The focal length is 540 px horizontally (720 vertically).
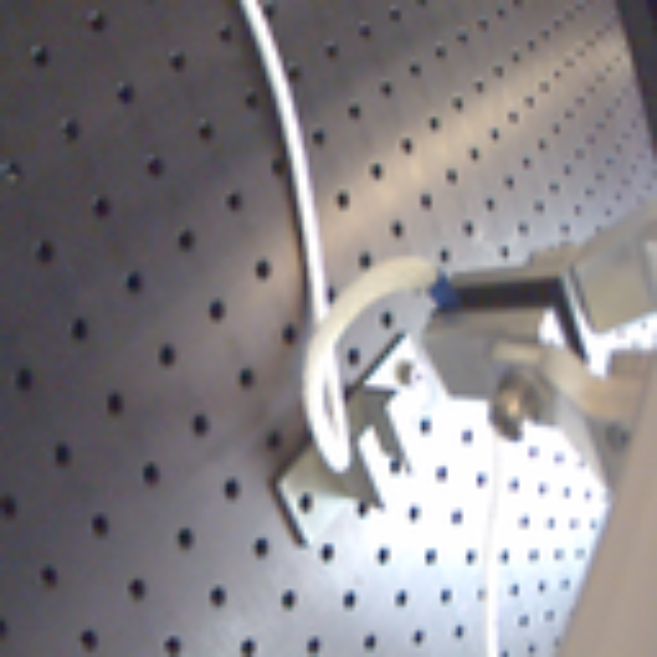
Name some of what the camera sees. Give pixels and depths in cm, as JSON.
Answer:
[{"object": "small bracket", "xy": [356, 474], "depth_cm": 22.2}]

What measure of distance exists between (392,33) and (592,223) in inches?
8.34

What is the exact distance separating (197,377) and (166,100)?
0.080m

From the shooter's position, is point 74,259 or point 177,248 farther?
point 177,248

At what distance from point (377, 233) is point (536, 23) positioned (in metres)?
0.197

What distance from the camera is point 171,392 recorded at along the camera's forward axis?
0.193 meters

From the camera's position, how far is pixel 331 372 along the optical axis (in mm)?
219

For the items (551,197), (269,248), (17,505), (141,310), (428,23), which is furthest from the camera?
(551,197)

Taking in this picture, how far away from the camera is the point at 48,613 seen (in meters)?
0.164

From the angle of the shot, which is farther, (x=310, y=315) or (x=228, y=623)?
(x=310, y=315)

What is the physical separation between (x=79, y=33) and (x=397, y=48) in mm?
155

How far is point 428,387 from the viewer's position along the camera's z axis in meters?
0.269

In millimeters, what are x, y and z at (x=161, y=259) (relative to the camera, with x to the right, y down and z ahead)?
(-63, -20, 191)

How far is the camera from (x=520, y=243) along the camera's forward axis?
0.318 m

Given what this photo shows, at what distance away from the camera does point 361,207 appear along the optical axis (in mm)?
245

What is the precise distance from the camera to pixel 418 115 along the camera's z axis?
267 mm

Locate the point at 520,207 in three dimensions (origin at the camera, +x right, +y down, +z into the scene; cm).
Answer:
(11.6, -5.8, 31.8)

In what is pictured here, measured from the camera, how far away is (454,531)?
0.282 metres
